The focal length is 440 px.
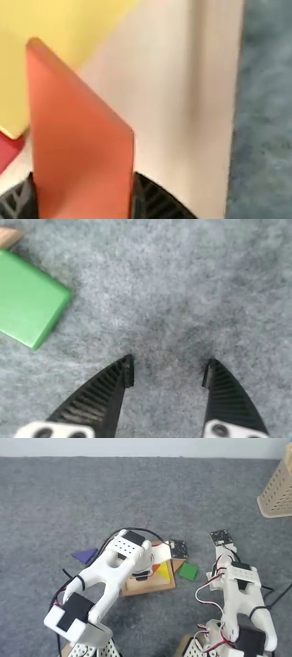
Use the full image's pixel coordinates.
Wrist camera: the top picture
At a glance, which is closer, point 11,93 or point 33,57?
point 33,57

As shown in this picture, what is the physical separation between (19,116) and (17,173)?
1.00 inches

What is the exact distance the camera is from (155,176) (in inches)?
5.60

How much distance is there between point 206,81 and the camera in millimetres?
124

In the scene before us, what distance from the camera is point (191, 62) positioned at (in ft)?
0.418

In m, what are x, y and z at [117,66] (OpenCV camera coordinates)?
(-0.008, -0.012, 0.127)

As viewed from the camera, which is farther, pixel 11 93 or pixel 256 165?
pixel 256 165

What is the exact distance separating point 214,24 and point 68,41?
3.8 cm

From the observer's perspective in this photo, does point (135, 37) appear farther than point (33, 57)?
Yes

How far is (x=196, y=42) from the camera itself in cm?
12.4

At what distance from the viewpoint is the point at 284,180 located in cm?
15.0

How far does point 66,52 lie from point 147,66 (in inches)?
0.96

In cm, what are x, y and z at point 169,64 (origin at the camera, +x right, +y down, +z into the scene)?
(0.7, -1.3, 12.8)

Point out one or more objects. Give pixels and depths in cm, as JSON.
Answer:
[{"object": "square pale wooden tray", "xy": [221, 51], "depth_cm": 12.1}]

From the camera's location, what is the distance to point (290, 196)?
0.152m

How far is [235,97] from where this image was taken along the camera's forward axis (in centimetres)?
13.7

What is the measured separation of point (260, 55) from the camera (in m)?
0.132
